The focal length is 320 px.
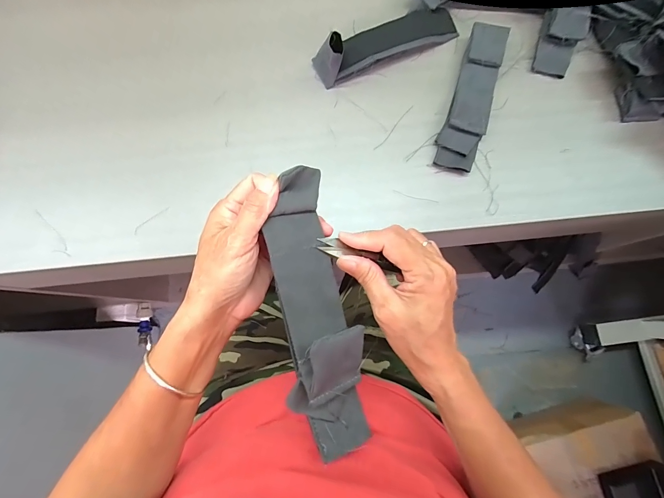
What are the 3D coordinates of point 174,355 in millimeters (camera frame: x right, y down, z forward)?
(-118, 80, 237)

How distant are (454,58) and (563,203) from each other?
23.1 cm

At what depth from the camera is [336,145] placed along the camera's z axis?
39.7 centimetres

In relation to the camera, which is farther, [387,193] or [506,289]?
[506,289]

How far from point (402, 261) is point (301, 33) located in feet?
1.296

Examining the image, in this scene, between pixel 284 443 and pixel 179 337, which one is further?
pixel 284 443

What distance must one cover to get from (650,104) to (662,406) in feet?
3.085

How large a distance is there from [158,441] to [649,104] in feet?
2.010

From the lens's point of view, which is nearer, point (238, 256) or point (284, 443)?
point (238, 256)

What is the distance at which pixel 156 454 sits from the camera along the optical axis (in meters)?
0.247

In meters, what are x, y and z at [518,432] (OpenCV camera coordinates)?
(0.525, 0.515, 0.888)

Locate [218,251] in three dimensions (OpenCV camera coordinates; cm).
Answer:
(-8.2, 0.2, 22.9)

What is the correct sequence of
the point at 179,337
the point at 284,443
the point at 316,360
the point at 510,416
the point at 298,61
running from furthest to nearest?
the point at 510,416
the point at 298,61
the point at 284,443
the point at 179,337
the point at 316,360

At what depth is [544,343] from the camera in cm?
100.2

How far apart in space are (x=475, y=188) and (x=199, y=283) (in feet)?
1.057

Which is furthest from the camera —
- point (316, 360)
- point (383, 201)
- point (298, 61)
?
point (298, 61)

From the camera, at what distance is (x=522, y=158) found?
0.385 meters

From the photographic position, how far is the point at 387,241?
23.1 centimetres

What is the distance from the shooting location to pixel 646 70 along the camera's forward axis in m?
0.375

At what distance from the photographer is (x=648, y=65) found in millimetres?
377

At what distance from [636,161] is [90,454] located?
24.92 inches

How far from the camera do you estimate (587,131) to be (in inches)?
15.33

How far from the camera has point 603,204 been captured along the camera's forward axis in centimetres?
37.0
